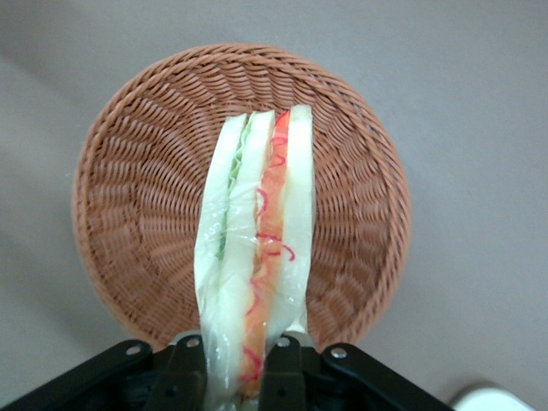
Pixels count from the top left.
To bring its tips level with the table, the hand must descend 17.6 centimeters.
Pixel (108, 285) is 5.2 centimeters above the table.
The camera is 32.6 centimeters above the table.
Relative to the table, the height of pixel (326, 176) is 1.8 centimeters.
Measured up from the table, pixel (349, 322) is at 5.6 centimeters.
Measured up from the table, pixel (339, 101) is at 6.3 centimeters.
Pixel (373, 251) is 4.2 centimeters above the table.
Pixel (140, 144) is 2.3 centimeters above the table.
